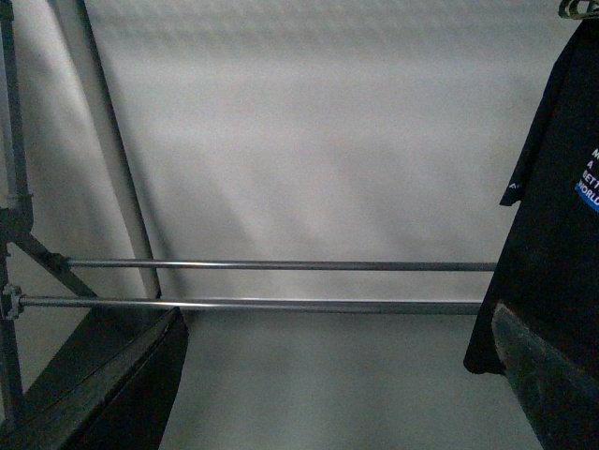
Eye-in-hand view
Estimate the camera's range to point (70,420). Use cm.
6.3
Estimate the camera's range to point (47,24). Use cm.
96.8
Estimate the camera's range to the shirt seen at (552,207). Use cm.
69.7
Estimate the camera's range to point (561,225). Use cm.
68.5
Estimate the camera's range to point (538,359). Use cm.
8.1
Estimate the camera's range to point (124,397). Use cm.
7.1
